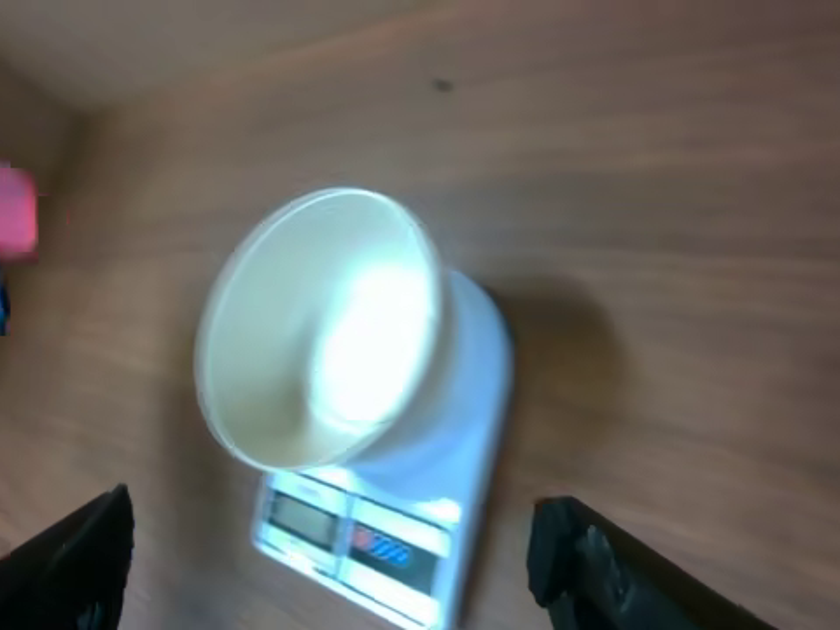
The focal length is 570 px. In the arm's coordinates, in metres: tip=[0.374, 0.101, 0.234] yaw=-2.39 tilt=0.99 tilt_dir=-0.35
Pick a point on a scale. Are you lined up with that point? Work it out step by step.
Scale: pixel (368, 525)
Going straight down, the gripper lands at: (625, 551)
Error right in the picture ≈ -0.142 m
Error up in the picture ≈ 0.015 m
Picture right, in the arm's axes = (cos(yaw), sin(yaw)) = (cos(-2.39), sin(-2.39)) = (-0.731, -0.683)
Picture up, in the arm's axes = (-sin(yaw), cos(yaw)) = (0.683, -0.731)
Move = error right × picture right + error up × picture up = -0.142 × (-0.731, -0.683) + 0.015 × (0.683, -0.731) = (0.114, 0.086) m
Target = tip + move = (0.374, 0.101) + (0.114, 0.086) = (0.488, 0.187) m
Distance to move = √(0.114² + 0.086²) = 0.143 m
Lined up (within 0.02 m)? 0.143 ≥ 0.02, so no
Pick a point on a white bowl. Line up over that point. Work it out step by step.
White bowl: pixel (324, 305)
Going straight down, the gripper lands at: (625, 551)
Error right in the picture ≈ -0.159 m
Error up in the picture ≈ 0.159 m
Picture right, in the arm's axes = (cos(yaw), sin(yaw)) = (cos(-2.39), sin(-2.39)) = (-0.731, -0.683)
Picture up, in the arm's axes = (-sin(yaw), cos(yaw)) = (0.683, -0.731)
Move = error right × picture right + error up × picture up = -0.159 × (-0.731, -0.683) + 0.159 × (0.683, -0.731) = (0.225, -0.008) m
Target = tip + move = (0.374, 0.101) + (0.225, -0.008) = (0.599, 0.093) m
Distance to move = √(0.225² + (-0.008)²) = 0.225 m
Lined up to begin with (within 0.02 m)? 0.225 ≥ 0.02, so no
